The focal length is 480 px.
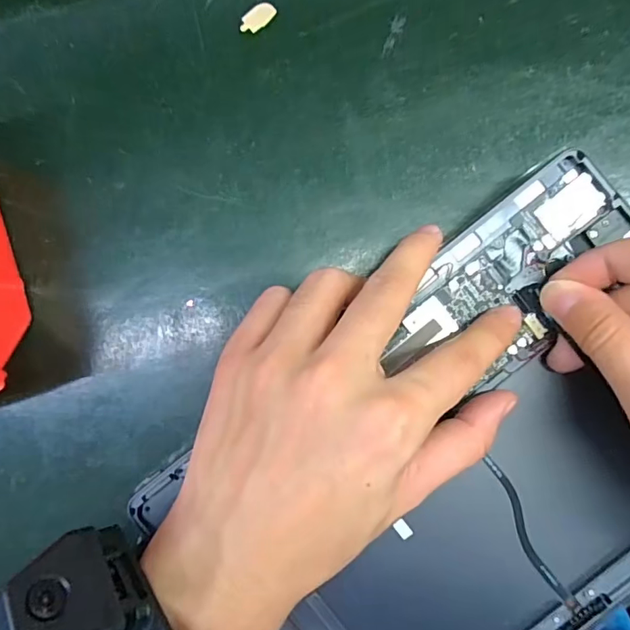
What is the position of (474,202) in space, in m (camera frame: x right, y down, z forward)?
(0.079, -0.056, 0.241)

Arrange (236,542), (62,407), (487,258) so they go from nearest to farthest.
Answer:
(236,542) → (487,258) → (62,407)

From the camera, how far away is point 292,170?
0.798ft

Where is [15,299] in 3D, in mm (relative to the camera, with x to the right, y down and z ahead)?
(-145, -7, 229)

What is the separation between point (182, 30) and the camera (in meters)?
0.242

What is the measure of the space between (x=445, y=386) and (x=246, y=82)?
180mm

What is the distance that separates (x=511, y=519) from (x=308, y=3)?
10.45 inches

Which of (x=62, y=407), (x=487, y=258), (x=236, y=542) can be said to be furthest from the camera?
(x=62, y=407)

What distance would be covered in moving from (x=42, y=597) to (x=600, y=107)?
0.304 meters

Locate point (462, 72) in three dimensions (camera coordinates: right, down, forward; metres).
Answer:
(0.074, -0.122, 0.242)

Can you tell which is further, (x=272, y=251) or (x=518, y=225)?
(x=272, y=251)

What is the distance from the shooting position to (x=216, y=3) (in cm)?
24.0

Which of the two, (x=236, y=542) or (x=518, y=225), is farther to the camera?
(x=518, y=225)

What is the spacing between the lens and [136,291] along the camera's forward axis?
0.241 meters

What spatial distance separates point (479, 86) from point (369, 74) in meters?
0.056

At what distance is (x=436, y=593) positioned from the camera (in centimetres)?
21.8

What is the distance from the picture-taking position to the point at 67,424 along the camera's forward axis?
24.0 cm

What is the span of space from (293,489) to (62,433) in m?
0.145

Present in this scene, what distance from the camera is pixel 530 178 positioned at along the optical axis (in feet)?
0.718

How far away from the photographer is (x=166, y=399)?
24.1cm

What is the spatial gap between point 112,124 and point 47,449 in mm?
170

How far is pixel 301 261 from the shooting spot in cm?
24.2
